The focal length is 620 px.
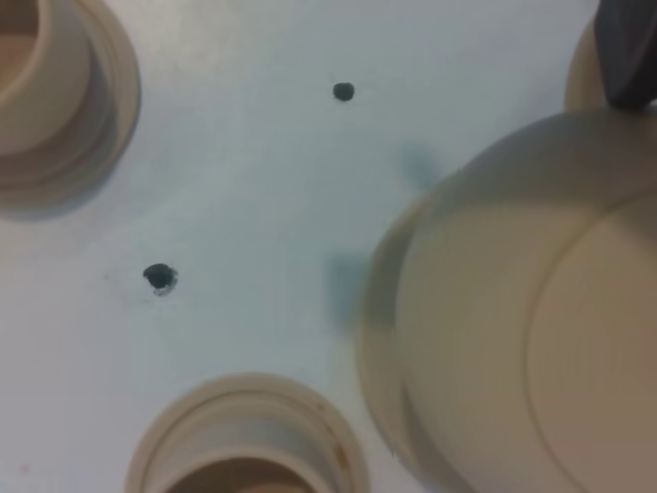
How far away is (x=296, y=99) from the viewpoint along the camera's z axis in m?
0.220

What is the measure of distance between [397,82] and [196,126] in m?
0.073

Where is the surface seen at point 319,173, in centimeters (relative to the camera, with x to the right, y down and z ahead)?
(-0.5, -2.8, 22.2)

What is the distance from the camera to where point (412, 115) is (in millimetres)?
217

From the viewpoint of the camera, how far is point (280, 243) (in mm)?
224

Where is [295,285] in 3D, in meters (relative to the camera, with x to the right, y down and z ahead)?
(-0.014, 0.013, 0.225)

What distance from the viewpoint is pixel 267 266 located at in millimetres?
226

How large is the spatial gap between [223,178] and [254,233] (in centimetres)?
2.3

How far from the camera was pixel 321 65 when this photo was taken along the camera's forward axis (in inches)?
8.57

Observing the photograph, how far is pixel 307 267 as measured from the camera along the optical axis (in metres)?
0.224

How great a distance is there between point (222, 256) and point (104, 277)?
45mm

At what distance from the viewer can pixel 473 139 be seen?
21.6 cm

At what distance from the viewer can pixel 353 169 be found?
22.1 centimetres

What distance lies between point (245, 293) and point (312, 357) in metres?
0.034
